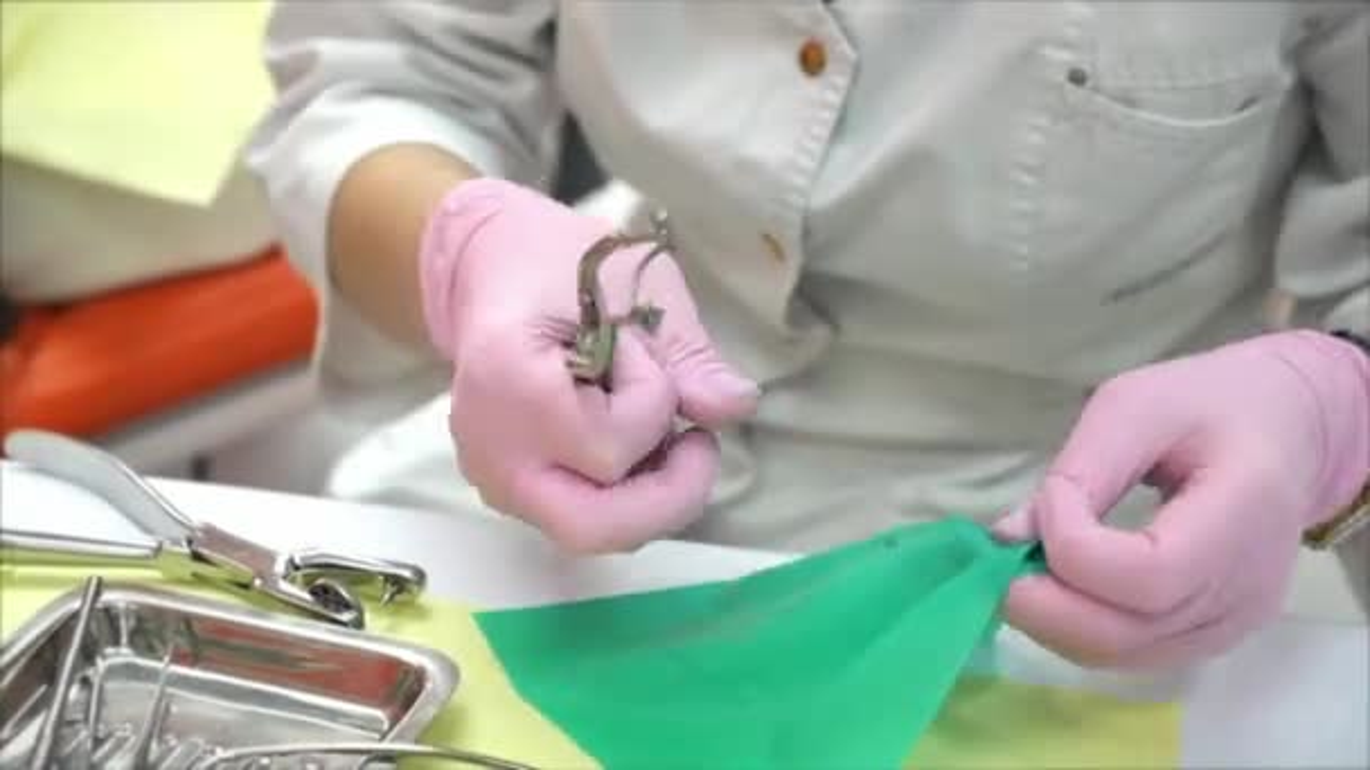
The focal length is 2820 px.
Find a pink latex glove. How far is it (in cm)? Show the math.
Position in the image: (537, 395)
Edge pixels: (451, 192), (672, 530)
Size in pixels = sqrt((672 - 451)^2 + (530 - 192)^2) = 404 px
True size ≈ 13.5 cm
Distance from the camera = focal length * true size / size in pixels = 2820 * 13.5 / 404 = 94.2 cm
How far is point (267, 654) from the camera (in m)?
0.950
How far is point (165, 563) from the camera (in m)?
0.990
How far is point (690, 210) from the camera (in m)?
1.098
